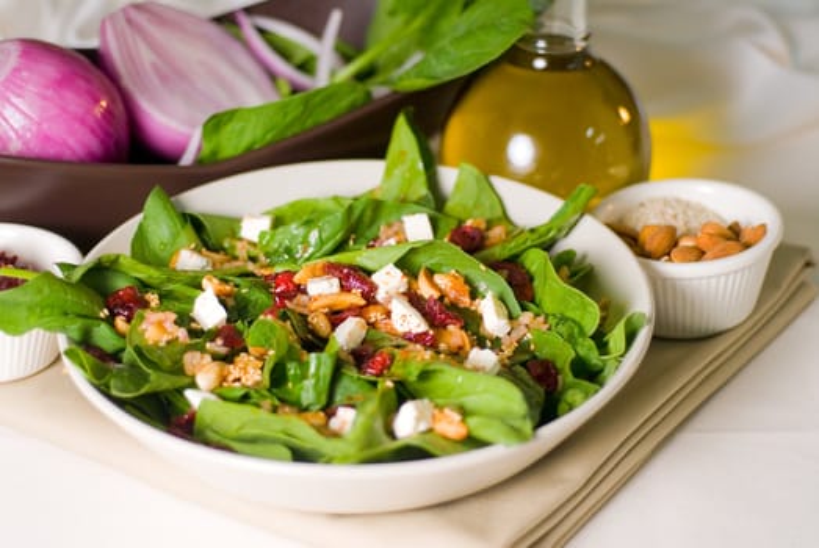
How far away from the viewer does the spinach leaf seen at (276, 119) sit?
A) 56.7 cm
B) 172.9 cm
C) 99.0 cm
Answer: C) 99.0 cm
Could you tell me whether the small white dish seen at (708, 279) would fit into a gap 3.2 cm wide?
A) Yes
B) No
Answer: B) No
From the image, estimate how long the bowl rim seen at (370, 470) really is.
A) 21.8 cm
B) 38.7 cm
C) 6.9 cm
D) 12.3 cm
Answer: A) 21.8 cm
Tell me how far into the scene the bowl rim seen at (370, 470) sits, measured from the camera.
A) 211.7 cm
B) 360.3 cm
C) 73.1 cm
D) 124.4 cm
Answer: C) 73.1 cm
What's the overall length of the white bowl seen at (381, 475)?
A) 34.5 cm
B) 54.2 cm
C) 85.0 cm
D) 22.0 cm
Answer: D) 22.0 cm
